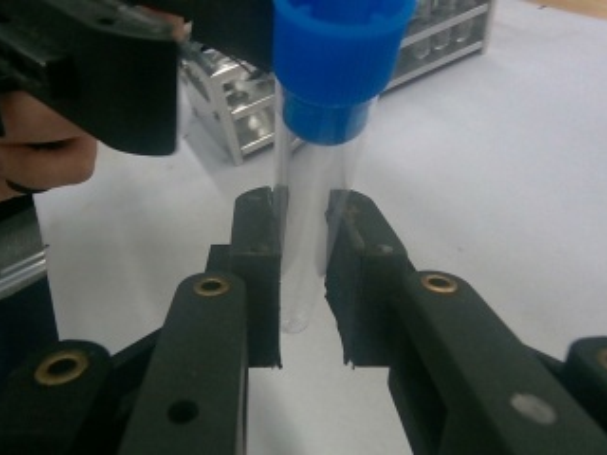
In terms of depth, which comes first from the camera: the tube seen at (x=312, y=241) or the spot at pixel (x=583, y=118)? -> The tube seen at (x=312, y=241).
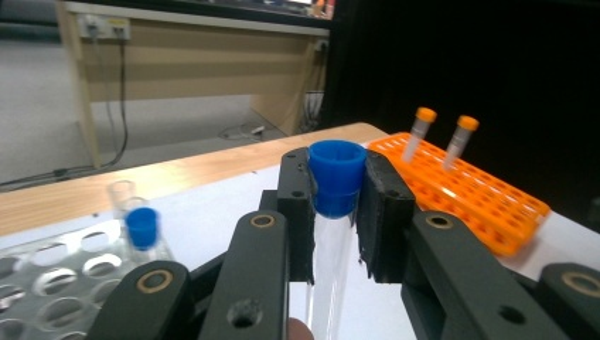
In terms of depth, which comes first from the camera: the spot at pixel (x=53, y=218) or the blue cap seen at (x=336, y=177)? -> The blue cap seen at (x=336, y=177).
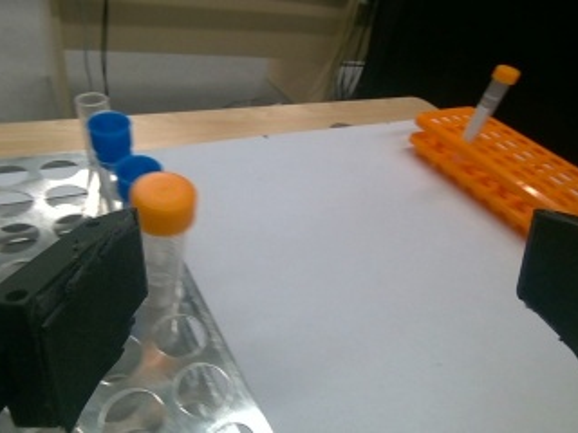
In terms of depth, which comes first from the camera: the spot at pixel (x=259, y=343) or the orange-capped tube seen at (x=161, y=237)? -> The orange-capped tube seen at (x=161, y=237).
